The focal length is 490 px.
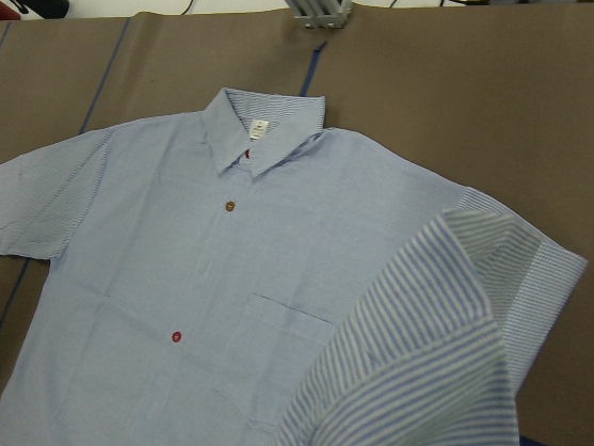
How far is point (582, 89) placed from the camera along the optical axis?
45.5cm

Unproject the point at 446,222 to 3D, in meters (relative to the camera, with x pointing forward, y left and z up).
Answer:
(0.168, -0.050, 0.000)

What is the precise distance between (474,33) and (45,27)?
0.830 metres

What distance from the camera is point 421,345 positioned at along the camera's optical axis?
0.478 feet

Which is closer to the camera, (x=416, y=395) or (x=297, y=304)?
(x=416, y=395)

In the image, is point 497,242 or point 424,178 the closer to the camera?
point 497,242

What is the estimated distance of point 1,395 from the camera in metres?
0.695

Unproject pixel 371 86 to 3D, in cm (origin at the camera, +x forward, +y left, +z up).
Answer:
(56.2, -8.4, 15.3)

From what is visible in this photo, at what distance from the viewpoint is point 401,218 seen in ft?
1.606

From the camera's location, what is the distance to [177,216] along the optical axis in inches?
25.05

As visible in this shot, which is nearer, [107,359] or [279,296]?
[279,296]

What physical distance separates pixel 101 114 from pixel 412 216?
54.8 cm

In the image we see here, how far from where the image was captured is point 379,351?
14.8 cm

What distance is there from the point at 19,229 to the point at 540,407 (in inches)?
30.38

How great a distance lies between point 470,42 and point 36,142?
2.344ft

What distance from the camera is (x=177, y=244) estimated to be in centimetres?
61.9

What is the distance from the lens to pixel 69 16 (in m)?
1.130

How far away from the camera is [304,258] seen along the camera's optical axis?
1.735ft

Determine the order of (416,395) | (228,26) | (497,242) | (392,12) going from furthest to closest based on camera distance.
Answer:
(228,26) → (392,12) → (497,242) → (416,395)

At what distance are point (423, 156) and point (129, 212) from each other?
16.03 inches

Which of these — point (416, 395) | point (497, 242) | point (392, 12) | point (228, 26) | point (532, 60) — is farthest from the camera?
point (228, 26)

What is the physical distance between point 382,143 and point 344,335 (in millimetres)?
404

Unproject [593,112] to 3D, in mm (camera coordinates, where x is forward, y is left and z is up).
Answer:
(445, -262, 98)
